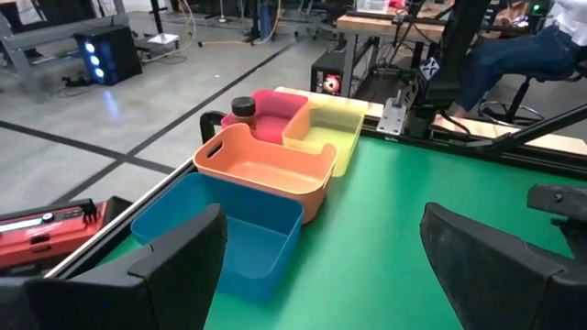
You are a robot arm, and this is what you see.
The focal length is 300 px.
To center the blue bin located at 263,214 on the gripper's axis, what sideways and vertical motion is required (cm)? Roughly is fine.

left by 6, down by 15

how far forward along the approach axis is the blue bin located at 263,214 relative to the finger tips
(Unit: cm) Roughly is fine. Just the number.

28

